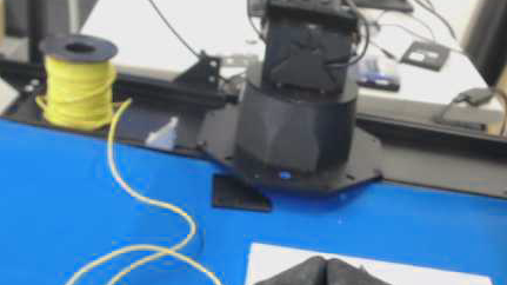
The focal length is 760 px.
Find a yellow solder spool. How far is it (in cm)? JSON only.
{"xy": [77, 83], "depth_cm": 79.4}
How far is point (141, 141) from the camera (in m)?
0.828
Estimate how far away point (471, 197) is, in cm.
85.1
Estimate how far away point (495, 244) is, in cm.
76.7
